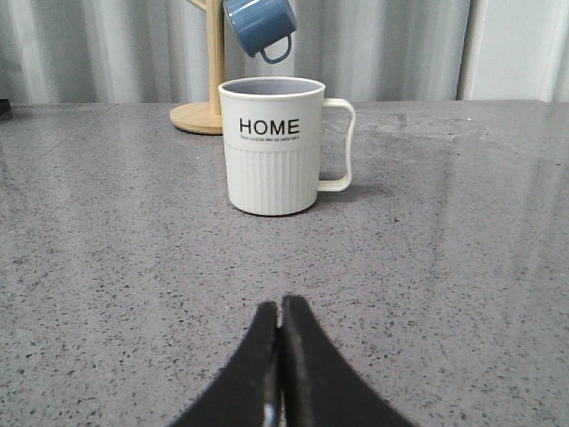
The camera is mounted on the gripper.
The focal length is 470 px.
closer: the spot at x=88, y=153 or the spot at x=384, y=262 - The spot at x=384, y=262.
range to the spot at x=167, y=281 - 11 inches.
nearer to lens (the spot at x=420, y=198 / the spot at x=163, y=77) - The spot at x=420, y=198.
